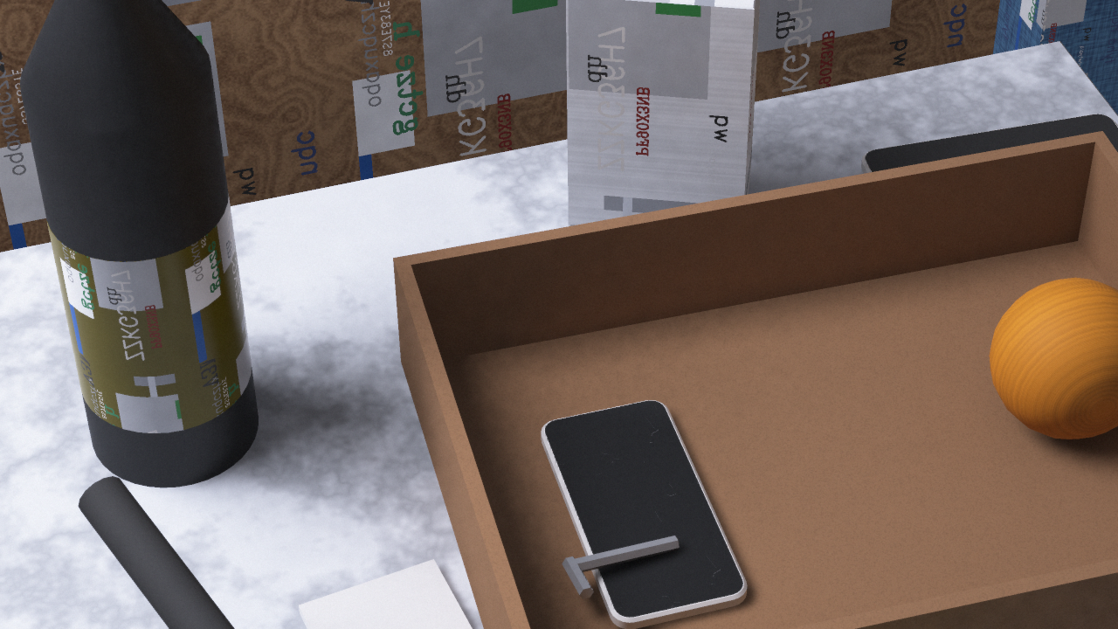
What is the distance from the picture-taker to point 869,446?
125.6 centimetres

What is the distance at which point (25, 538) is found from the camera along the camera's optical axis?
1219 millimetres

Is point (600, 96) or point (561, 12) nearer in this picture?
point (600, 96)

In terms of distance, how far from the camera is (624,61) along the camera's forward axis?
1.303 meters

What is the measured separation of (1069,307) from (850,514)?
5.96 inches

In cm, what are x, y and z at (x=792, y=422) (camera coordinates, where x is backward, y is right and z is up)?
(-127.0, 12.3, -5.7)

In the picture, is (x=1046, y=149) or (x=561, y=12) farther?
(x=561, y=12)

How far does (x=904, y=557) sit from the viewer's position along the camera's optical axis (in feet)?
3.934

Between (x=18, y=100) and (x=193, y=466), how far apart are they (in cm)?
32.1

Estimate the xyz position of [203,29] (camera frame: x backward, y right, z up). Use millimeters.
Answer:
(-1449, -214, 171)

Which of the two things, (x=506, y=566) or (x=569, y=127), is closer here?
(x=506, y=566)

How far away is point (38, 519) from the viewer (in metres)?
1.229

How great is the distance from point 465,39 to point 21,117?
277 mm

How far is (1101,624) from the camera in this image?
3.671 ft

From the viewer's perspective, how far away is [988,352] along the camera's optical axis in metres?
1.307

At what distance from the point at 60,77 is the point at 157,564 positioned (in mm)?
228

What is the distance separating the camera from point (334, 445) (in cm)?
126.5
